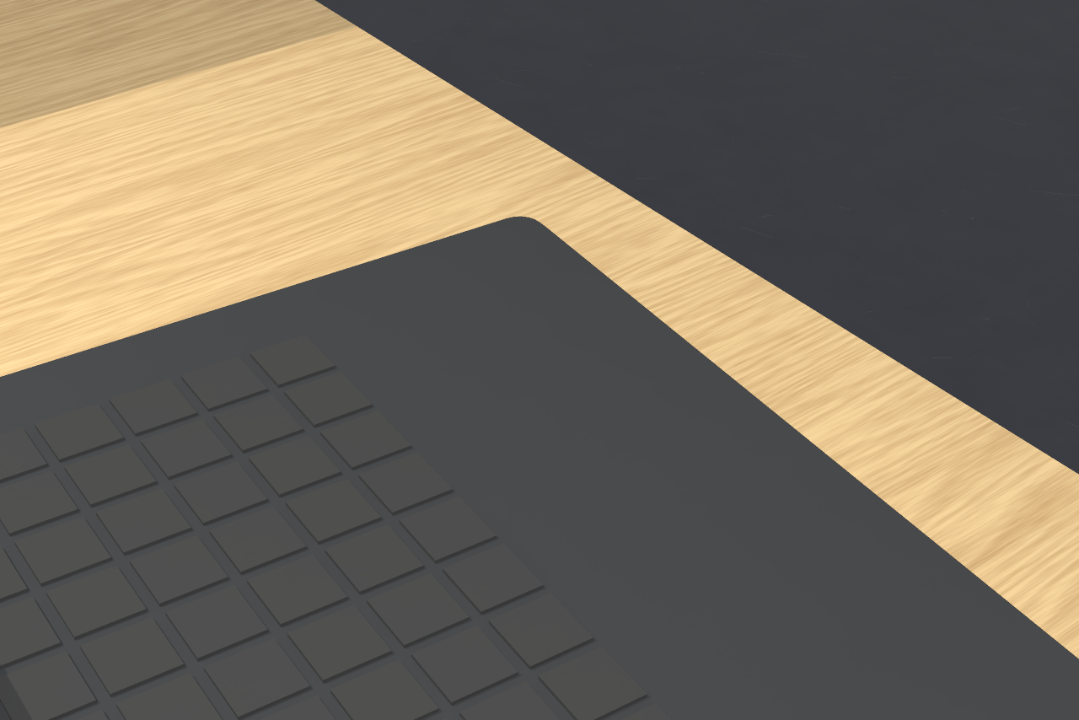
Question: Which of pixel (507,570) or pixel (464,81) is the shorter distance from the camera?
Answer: pixel (507,570)

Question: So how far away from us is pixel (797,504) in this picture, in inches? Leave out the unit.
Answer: 16.3

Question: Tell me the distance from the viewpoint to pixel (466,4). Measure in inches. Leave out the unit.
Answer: 83.6

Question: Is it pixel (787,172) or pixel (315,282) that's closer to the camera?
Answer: pixel (315,282)

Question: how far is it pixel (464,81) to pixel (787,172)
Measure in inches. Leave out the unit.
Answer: 15.1

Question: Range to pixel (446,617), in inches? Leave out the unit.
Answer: 14.9

